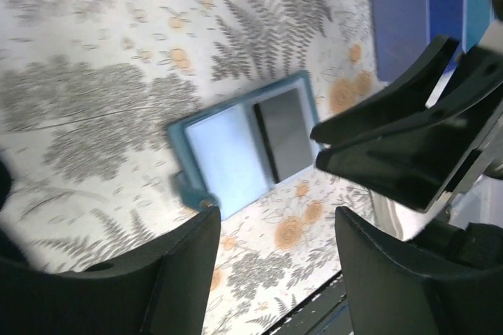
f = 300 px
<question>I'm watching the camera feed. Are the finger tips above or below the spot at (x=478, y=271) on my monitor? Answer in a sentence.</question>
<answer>The finger tips appear above the spot at (x=478, y=271) in the image.</answer>
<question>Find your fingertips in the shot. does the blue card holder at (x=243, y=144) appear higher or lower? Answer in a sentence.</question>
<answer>The blue card holder at (x=243, y=144) is higher in the shot.</answer>
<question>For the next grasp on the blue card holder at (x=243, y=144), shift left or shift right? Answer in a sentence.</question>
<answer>To center on the blue card holder at (x=243, y=144), the arm must translate left.</answer>
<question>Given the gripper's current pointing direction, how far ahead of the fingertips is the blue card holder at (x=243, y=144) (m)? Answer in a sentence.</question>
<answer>Moving straight along its axis, the tool tip reaches the level of the blue card holder at (x=243, y=144) after 0.118 meters.</answer>
